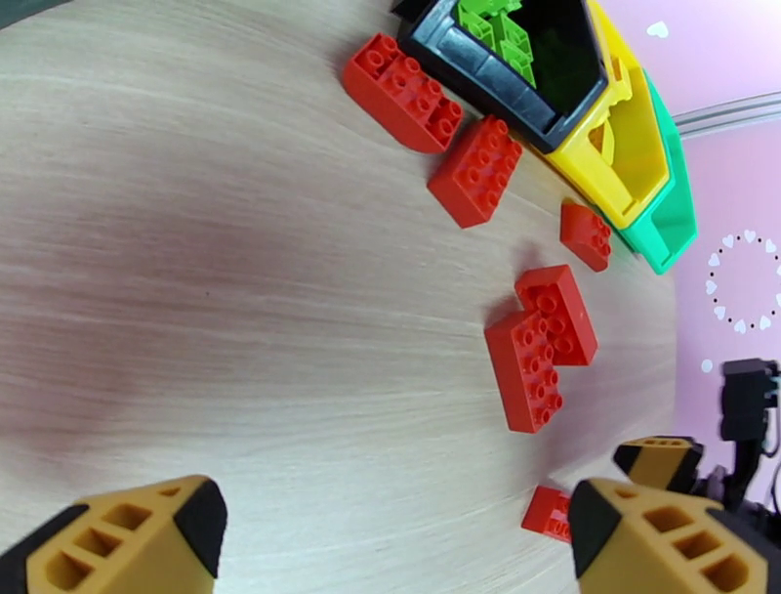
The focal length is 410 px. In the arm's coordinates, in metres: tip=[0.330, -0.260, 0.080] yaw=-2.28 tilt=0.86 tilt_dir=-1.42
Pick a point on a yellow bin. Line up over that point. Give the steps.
Yellow bin: pixel (630, 159)
Going straight down, the gripper lands at: (283, 450)
Offset right in the picture: about 0.269 m
Offset up in the picture: about 0.201 m
Picture right, in the arm's axes = (cos(yaw), sin(yaw)) = (cos(-2.28), sin(-2.28)) = (-0.651, -0.759)
Picture up, in the arm's axes = (-sin(yaw), cos(yaw)) = (0.759, -0.651)
Move = offset right * picture right + offset up * picture up = 0.269 * (-0.651, -0.759) + 0.201 * (0.759, -0.651) = (-0.023, -0.335) m
Goal = tip + move = (0.330, -0.260) + (-0.023, -0.335) = (0.307, -0.595) m
Length of the move = sqrt((-0.023)^2 + (-0.335)^2) = 0.336 m
Lined up already (within 0.02 m)? 0.336 >= 0.02, so no
